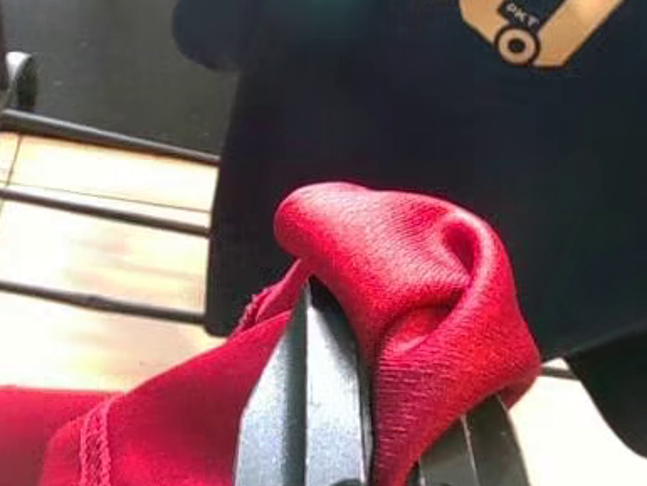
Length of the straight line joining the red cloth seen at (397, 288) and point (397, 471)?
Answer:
Measured in 3D, the distance from the red cloth seen at (397, 288) to point (397, 471) is 1.9 centimetres.
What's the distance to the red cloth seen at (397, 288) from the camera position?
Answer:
The scene depth at the red cloth seen at (397, 288) is 7.9 centimetres.
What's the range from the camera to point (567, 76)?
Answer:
The depth of point (567, 76) is 33.9 centimetres.
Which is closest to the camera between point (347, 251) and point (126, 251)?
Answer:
Of point (126, 251) and point (347, 251), the one nearer the lens is point (347, 251).
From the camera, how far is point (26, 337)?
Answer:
The range from the camera to point (26, 337) is 79.3 centimetres.
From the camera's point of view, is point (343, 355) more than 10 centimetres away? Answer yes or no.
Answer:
no
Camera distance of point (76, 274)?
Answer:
From the viewpoint of this photo, point (76, 274) is 86.0 centimetres away.
